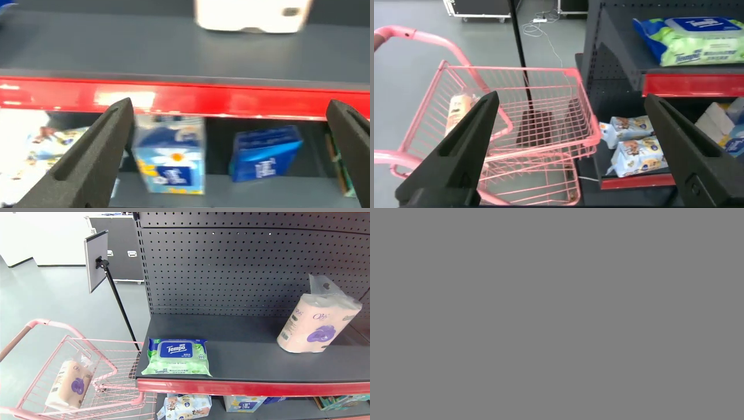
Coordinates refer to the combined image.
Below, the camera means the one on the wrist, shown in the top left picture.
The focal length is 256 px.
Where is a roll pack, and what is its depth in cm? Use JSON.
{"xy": [253, 4], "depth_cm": 34.2}
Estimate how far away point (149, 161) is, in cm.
54.1
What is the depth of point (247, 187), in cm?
67.9
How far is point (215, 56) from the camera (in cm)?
33.9
